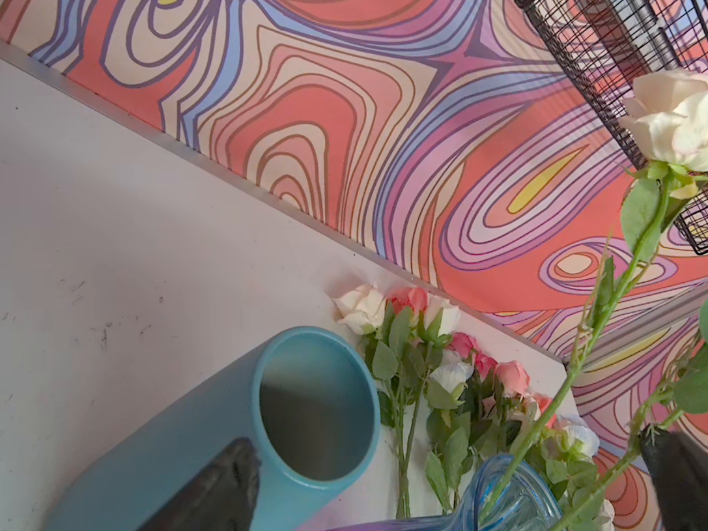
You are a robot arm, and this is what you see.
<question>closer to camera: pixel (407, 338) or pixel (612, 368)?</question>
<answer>Pixel (407, 338).</answer>
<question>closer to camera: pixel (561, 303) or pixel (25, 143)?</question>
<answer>Pixel (25, 143).</answer>
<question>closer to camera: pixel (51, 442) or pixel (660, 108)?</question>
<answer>Pixel (660, 108).</answer>
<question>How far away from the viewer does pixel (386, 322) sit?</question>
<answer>557 mm.</answer>
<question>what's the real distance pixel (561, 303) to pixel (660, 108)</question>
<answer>659 mm.</answer>
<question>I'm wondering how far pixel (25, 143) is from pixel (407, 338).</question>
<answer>417 mm.</answer>
